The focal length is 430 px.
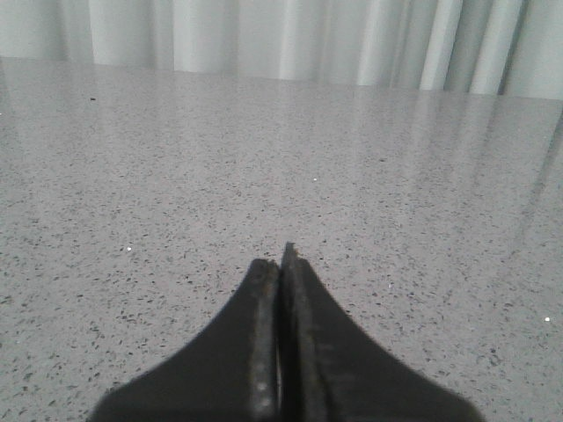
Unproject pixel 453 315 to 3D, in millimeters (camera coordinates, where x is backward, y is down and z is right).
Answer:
(-222, 63, 87)

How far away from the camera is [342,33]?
0.708 meters

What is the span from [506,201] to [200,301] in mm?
260

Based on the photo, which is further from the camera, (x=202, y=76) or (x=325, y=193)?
(x=202, y=76)

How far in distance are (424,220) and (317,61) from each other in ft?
1.581

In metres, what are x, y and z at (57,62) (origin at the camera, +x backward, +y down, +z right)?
(-0.708, -0.209, -0.366)

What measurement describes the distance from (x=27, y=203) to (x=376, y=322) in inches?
9.47

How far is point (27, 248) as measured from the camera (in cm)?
24.9

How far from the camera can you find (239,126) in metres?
0.481

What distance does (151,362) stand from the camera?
0.182 meters

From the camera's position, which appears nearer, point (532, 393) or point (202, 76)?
point (532, 393)

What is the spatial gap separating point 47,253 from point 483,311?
24.0 cm

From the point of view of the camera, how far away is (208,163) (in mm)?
379

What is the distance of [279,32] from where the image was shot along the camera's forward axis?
2.279 ft

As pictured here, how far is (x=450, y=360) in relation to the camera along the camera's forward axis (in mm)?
195

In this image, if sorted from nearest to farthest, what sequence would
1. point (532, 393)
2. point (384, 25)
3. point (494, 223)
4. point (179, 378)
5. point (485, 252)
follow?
point (179, 378), point (532, 393), point (485, 252), point (494, 223), point (384, 25)

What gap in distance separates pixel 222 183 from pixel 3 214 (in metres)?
0.148

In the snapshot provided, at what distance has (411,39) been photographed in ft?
2.341

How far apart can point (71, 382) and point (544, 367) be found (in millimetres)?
202

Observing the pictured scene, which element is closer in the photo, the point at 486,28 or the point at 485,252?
the point at 485,252

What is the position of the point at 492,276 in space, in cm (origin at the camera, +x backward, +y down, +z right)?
(-25.5, 5.0, 12.3)

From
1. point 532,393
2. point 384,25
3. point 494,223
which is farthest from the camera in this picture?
point 384,25

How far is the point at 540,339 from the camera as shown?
0.210m
